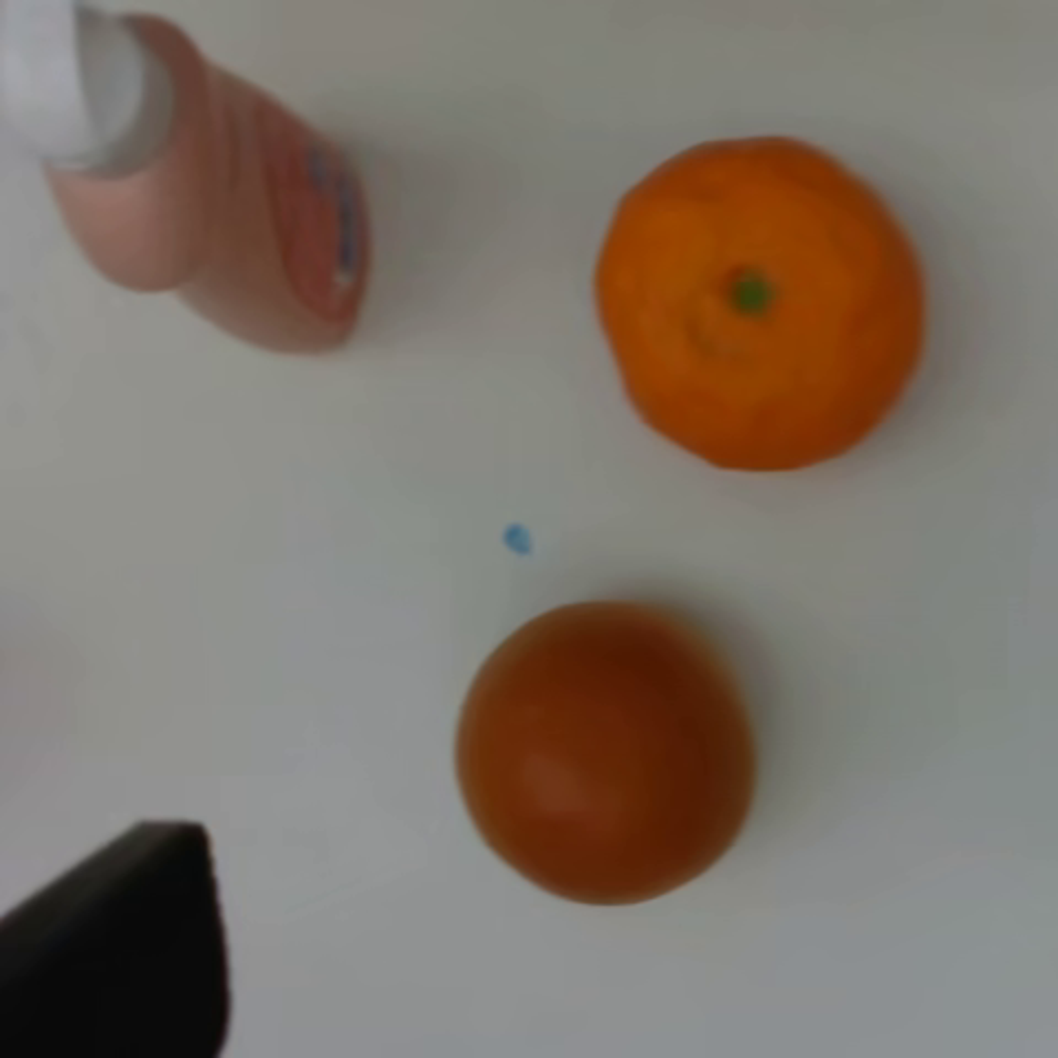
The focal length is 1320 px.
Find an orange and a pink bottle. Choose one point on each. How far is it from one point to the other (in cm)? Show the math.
Orange: pixel (761, 292), depth: about 27.6 cm
Pink bottle: pixel (192, 188), depth: about 25.0 cm
Offset across the image: about 10.8 cm
Depth offset = 27.6 - 25.0 = 2.6 cm
Straight-line distance = sqrt(offset across the image^2 + depth offset^2) = sqrt(10.8^2 + 2.6^2) = 11.1 cm
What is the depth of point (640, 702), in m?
0.280
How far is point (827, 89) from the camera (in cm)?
33.3
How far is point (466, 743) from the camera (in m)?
0.282
